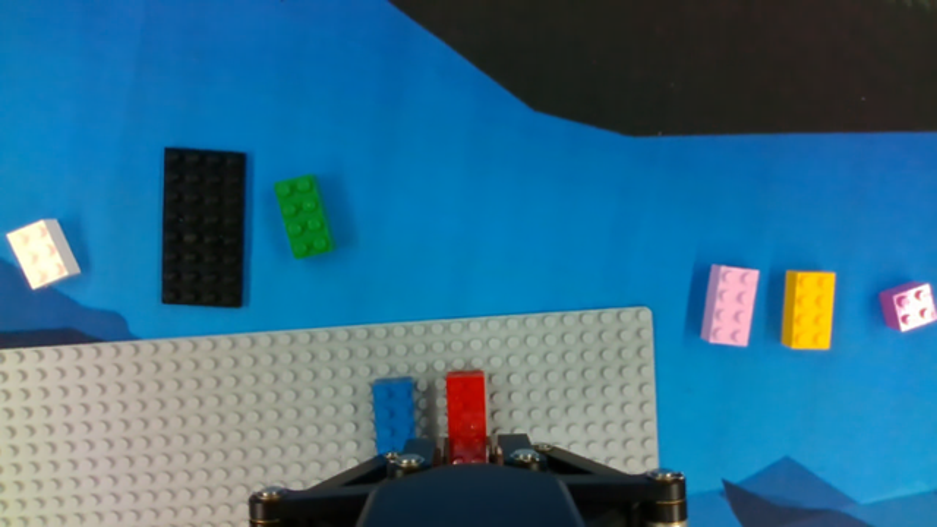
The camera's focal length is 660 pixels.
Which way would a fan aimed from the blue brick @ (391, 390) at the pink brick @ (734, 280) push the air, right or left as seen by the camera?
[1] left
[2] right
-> [2]
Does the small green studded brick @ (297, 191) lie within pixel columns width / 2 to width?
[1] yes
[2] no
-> [2]
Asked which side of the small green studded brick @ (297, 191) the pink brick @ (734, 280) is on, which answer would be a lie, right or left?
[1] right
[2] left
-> [2]
